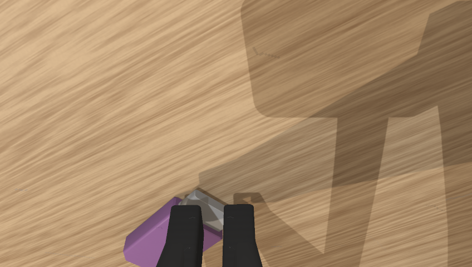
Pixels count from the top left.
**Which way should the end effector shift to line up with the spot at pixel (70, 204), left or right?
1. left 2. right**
1. left

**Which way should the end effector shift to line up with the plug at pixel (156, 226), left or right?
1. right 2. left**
2. left

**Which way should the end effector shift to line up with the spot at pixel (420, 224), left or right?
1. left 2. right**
2. right

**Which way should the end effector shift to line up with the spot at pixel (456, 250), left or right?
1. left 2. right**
2. right

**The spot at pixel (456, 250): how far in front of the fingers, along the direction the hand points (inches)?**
0.6 in

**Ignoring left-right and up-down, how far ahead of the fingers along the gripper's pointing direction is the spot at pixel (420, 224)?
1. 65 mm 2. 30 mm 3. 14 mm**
3. 14 mm

